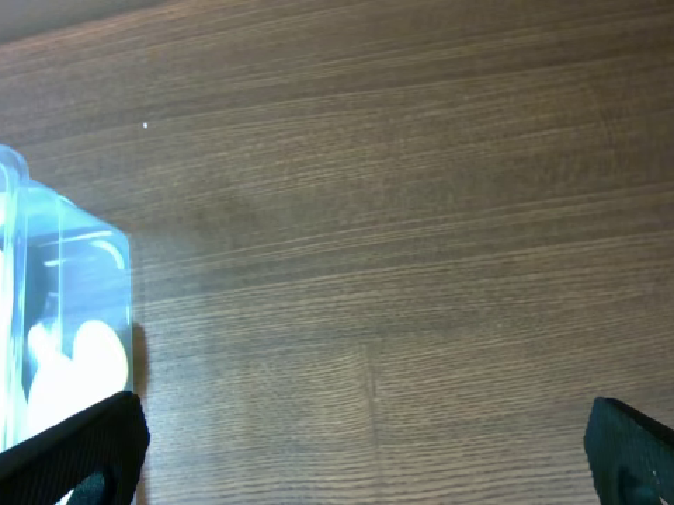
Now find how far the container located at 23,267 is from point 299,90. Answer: about 21.4 cm
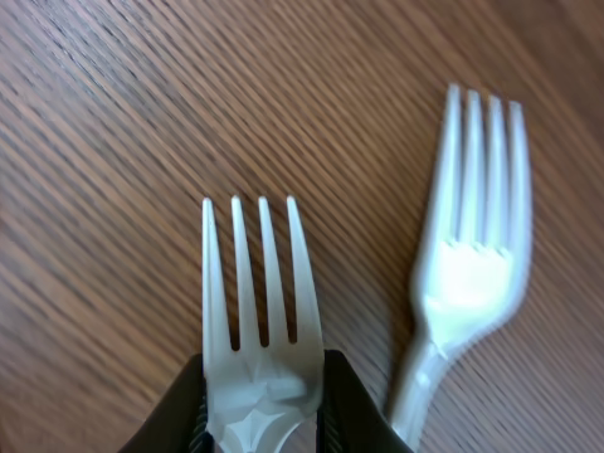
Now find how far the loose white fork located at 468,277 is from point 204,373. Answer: about 6.4 cm
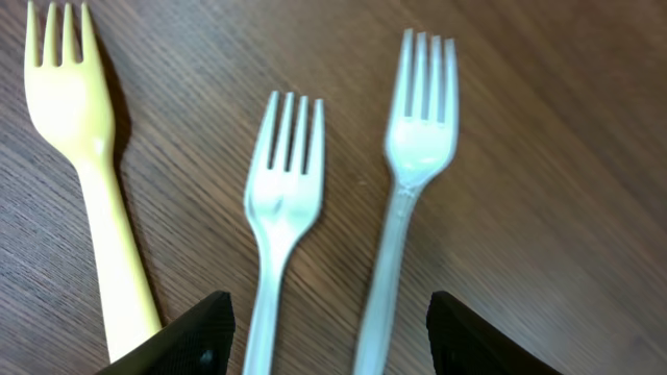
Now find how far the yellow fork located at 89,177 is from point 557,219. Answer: about 20.1 cm
